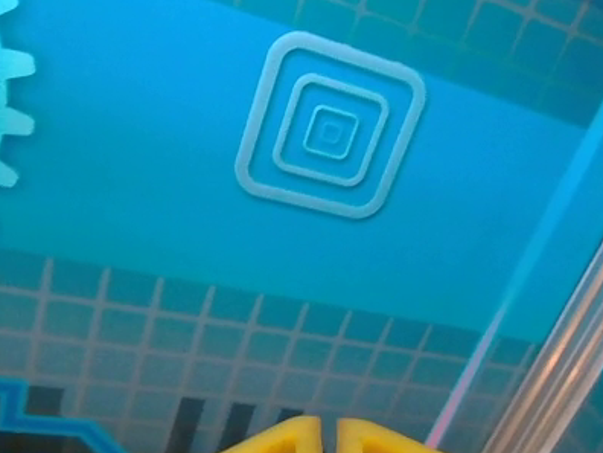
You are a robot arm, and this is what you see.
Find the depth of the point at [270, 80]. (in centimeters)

38.2cm

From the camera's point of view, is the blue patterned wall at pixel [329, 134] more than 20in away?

nope

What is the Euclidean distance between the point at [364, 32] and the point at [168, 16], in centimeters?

12.1cm

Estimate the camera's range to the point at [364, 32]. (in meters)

0.379m

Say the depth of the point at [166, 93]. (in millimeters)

373mm

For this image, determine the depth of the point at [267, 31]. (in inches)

14.5in

